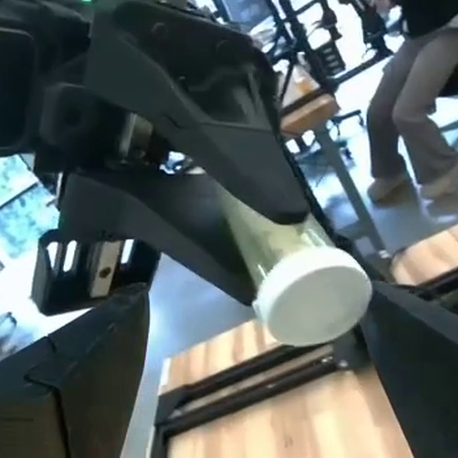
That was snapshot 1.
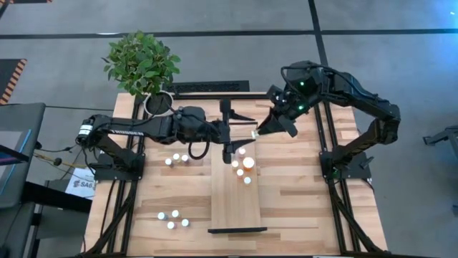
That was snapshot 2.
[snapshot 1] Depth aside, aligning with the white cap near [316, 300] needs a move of 14 millimetres to the right and 6 millimetres up.
